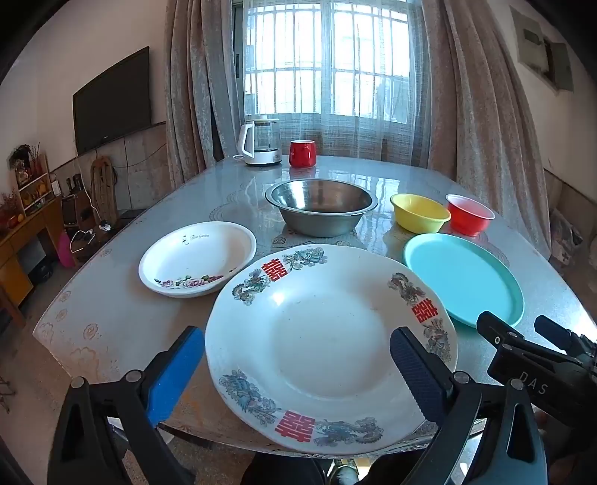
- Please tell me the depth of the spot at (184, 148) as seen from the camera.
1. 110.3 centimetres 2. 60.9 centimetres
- 1
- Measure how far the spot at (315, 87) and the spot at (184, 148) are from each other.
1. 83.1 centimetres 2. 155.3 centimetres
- 1
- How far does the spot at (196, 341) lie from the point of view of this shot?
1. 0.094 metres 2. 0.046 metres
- 1
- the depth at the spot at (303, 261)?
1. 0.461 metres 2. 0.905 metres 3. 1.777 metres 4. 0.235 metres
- 4
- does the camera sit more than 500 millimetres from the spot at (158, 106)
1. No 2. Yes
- 2
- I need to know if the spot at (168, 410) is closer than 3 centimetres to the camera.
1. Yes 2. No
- 2
